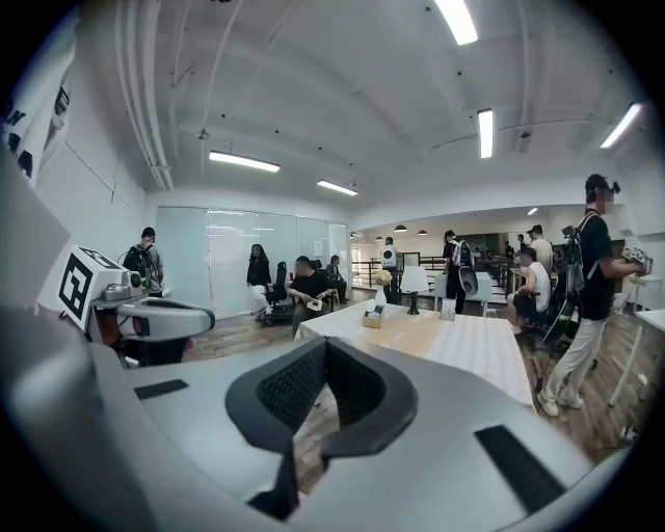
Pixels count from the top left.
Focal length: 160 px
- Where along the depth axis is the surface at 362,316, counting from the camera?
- I'd estimate 112.0cm.
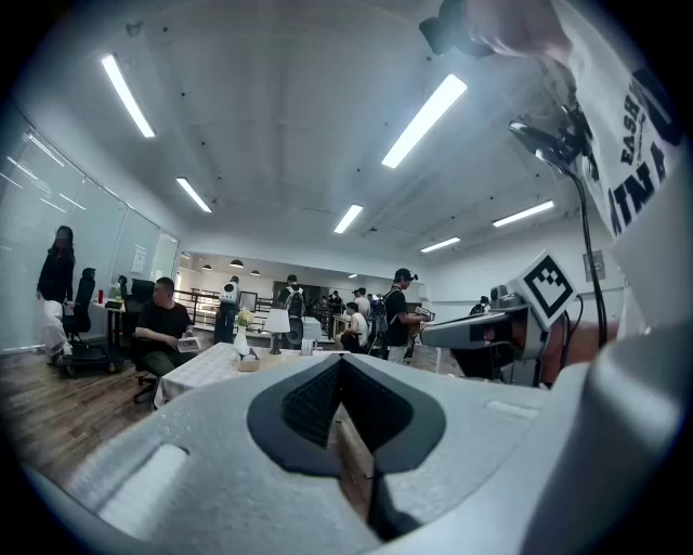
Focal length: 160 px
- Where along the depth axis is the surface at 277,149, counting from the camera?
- I'd estimate 236.2cm.
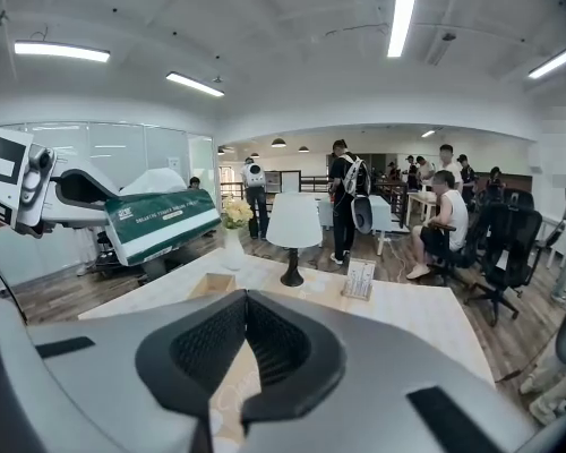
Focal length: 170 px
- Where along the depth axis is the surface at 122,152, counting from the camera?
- I'd estimate 204.7cm.
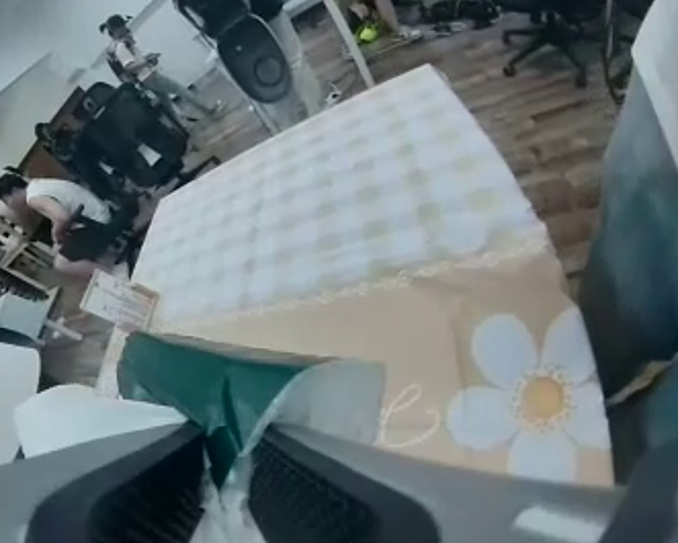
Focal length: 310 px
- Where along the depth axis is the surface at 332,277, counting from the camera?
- I'd estimate 43.1cm.
